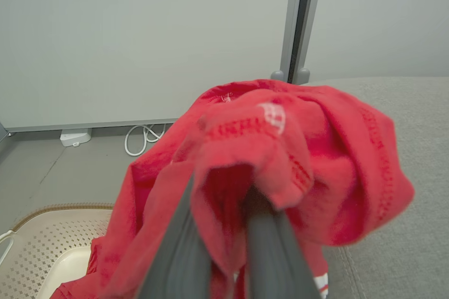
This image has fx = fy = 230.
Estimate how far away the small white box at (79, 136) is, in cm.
75.1
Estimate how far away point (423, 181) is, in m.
0.24
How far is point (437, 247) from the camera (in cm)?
19.1
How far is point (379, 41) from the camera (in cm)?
65.0
